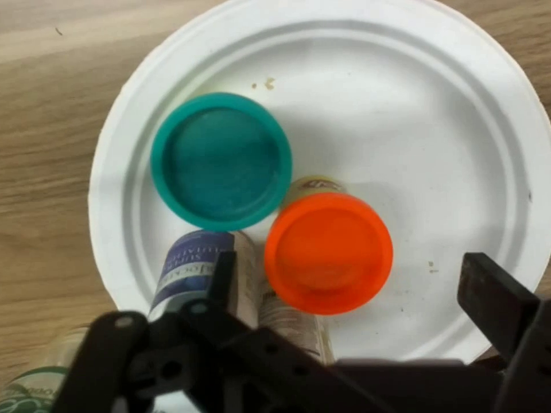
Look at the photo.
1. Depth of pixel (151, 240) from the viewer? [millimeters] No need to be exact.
about 208 mm
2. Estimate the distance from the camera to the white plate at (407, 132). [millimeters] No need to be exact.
about 201 mm
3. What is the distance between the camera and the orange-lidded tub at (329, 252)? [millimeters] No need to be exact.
about 166 mm
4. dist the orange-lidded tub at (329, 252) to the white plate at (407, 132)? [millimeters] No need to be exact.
about 76 mm
